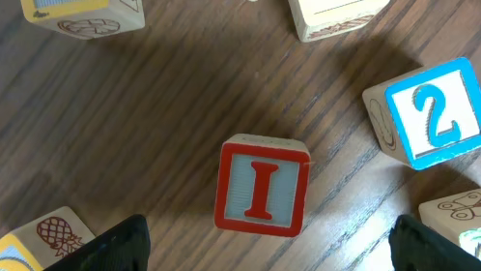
Q1. Scanning the photo from right to left, which object comes up first: the cube at x=426, y=107 or the block at x=263, y=178?
A1. the cube

Q2. If you tore the picture into two strips with a vertical tear separating the cube at x=426, y=107 from the block at x=263, y=178, which strip would the block at x=263, y=178 be on, the left or right strip?
A2. left

